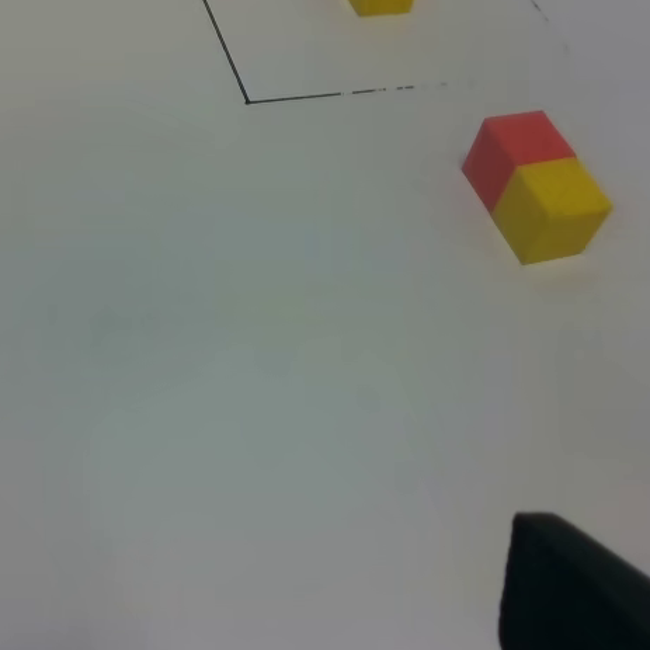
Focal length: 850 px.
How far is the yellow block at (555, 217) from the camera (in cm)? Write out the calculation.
Real span ≈ 5.8 cm
Opposite edges: (521, 166), (578, 252)
Apparent span = √((578 - 521)² + (252 - 166)²) = 103 px
Depth = focal length · real span / apparent span = 850 · 5.8 / 103 = 47.9 cm
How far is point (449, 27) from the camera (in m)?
0.59
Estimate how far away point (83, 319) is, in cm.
41.5
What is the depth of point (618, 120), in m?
0.55
